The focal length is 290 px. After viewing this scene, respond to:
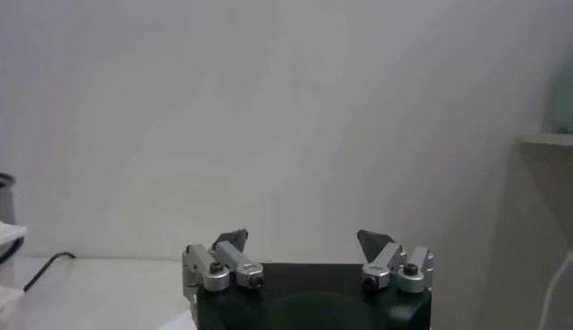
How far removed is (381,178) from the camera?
22.46 inches

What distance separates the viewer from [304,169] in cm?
57.1

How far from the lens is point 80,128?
57.6cm

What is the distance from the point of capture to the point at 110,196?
59.2 centimetres

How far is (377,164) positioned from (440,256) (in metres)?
0.235

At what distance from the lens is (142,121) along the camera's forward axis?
57.1cm

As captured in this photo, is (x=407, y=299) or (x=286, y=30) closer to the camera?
(x=407, y=299)

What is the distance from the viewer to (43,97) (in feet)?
1.862

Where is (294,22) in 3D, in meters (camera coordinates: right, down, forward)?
(0.008, -0.259, 0.529)

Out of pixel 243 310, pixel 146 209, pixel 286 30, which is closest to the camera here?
pixel 243 310

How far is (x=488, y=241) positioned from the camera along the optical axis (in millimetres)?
589

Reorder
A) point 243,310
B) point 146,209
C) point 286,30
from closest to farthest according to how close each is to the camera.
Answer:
point 243,310 < point 286,30 < point 146,209

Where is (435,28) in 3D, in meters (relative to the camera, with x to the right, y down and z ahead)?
(0.262, -0.248, 0.524)

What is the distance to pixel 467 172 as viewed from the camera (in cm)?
56.7

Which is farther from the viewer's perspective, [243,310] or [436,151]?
[436,151]

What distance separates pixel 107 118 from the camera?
57.2 cm

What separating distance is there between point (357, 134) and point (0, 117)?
2.294ft

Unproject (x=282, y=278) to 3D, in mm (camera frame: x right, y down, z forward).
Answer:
(-4, 58, 153)

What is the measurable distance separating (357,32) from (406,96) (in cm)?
14.7

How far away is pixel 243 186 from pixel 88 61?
14.99 inches

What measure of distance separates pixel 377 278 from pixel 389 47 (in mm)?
492

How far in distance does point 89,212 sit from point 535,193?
2.948 feet

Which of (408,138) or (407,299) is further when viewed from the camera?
(408,138)
